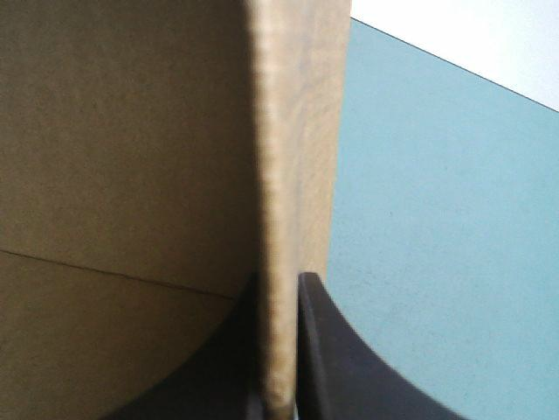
From where the picture was taken, the surface at column 493, row 129 is about 496mm away.
In camera coordinates, the surface at column 345, row 370 has a depth of 73mm.
From the viewpoint of this photo, the surface at column 87, row 151 is 172mm away.
Measured in 3D, the distance from the surface at column 345, row 370 to the surface at column 422, row 262 is 369mm.
The z-distance from the camera to the surface at column 422, row 262 is 418mm.
